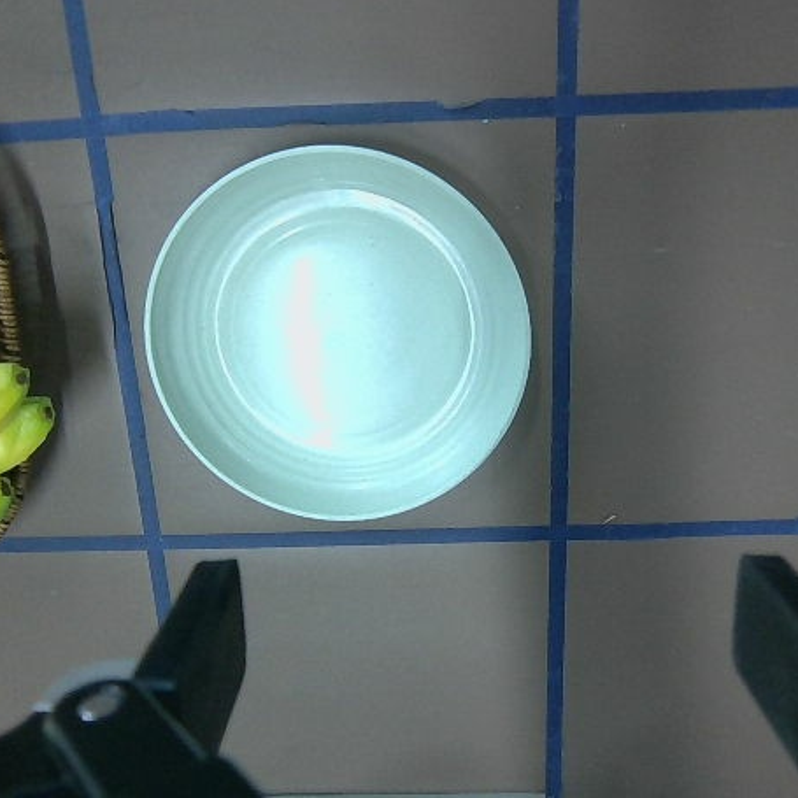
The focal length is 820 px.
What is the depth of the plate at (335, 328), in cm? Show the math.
True size: about 19.7 cm
Opposite edges: (163, 246), (510, 419)
Apparent size = sqrt((510 - 163)^2 + (419 - 246)^2) = 388 px
Distance from the camera = focal length * true size / apparent size = 820 * 19.7 / 388 = 41.6 cm
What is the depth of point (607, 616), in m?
0.50
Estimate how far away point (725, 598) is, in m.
0.49
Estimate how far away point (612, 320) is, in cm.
44.0
